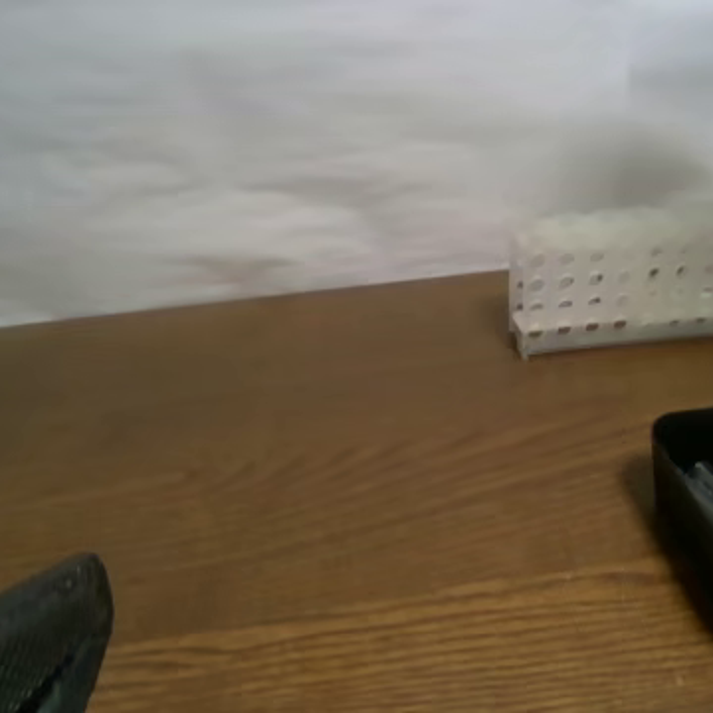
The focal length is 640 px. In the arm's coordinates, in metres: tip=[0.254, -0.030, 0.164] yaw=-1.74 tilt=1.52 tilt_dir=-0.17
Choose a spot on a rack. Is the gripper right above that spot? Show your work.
Rack: pixel (634, 282)
Where the gripper would land: below the picture
Gap right in the picture ~ 0.144 m
Gap up in the picture ~ 0.381 m
Picture right, in the arm's axes = (cos(yaw), sin(yaw)) = (cos(-1.74), sin(-1.74)) = (-0.168, -0.986)
Picture up, in the arm's axes = (-sin(yaw), cos(yaw)) = (0.986, -0.168)
Move = gap right * picture right + gap up * picture up = 0.144 * (-0.168, -0.986) + 0.381 * (0.986, -0.168) = (0.351, -0.206) m
New position = tip + move = (0.254, -0.030) + (0.351, -0.206) = (0.605, -0.236) m
Length of the move = sqrt(0.351**2 + (-0.206)**2) = 0.407 m
Lined up (within 0.02 m)? 0.407 >= 0.02, so no
